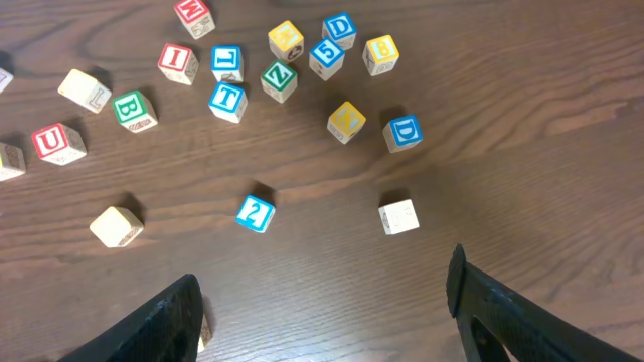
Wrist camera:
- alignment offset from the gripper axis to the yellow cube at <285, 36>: left by 0.040 m, then up by 0.065 m
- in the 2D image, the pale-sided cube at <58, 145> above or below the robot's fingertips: above
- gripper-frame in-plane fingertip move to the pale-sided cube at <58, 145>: left by 0.267 m, then down by 0.034 m
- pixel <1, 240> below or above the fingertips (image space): above
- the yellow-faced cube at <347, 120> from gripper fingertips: 0.278 m
